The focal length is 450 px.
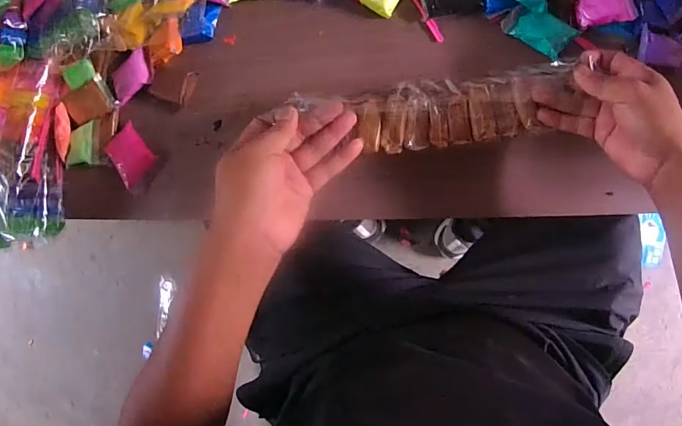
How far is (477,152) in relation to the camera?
42.6 cm

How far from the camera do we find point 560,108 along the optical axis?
1.141ft

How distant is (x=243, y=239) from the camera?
34.4 cm

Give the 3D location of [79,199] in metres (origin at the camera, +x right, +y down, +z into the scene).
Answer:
(-0.348, -0.015, 0.521)

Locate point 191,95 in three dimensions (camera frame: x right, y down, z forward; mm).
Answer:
(-171, -131, 479)

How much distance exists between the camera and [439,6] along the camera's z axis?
41.8cm

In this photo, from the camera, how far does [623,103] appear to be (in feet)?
0.973

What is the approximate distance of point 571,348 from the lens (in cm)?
43.3

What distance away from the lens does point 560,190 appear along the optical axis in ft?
1.365

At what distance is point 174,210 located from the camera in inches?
19.51

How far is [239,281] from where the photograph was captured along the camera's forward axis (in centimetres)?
34.8

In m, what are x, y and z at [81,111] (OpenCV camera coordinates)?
(-0.334, -0.125, 0.494)

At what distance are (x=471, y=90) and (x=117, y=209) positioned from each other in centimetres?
43.3
